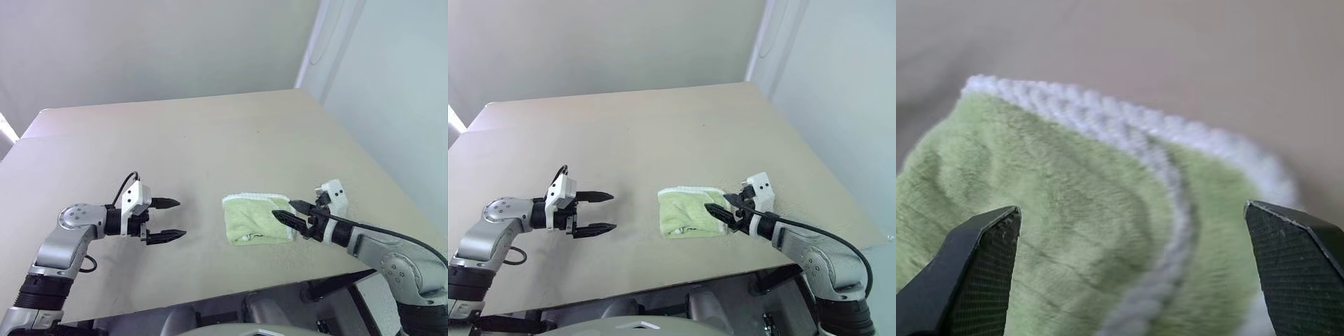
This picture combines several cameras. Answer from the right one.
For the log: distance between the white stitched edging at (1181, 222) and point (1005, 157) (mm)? about 75mm
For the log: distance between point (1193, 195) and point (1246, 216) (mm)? about 34mm
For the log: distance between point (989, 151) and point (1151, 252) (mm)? about 79mm
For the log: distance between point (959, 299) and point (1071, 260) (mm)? about 73mm
